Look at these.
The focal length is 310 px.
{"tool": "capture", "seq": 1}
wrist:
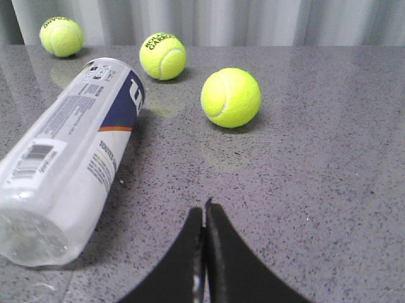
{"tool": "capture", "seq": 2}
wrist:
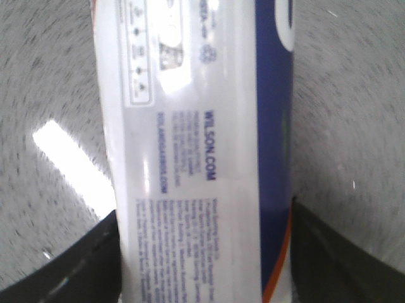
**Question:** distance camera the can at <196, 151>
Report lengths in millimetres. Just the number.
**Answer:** 91

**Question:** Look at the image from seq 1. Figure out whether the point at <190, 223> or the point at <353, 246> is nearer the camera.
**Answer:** point at <190, 223>

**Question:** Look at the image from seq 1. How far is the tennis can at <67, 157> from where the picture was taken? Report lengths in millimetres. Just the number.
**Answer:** 206

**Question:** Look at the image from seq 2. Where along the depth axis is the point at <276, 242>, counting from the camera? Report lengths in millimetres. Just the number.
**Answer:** 100

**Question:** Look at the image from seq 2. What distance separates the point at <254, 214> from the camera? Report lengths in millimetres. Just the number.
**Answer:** 96

